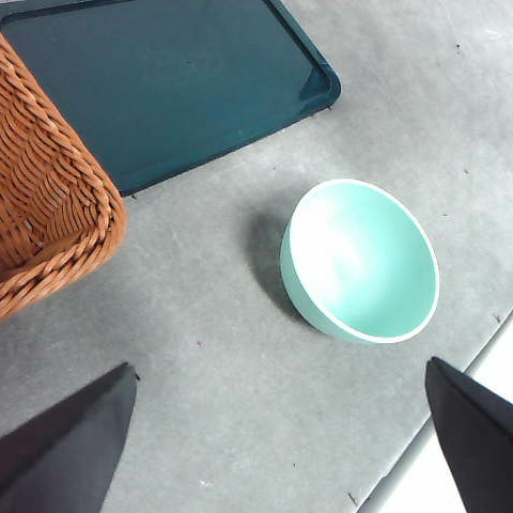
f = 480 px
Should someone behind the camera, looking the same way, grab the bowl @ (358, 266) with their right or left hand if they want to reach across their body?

Left.

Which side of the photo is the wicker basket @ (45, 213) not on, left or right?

Right.

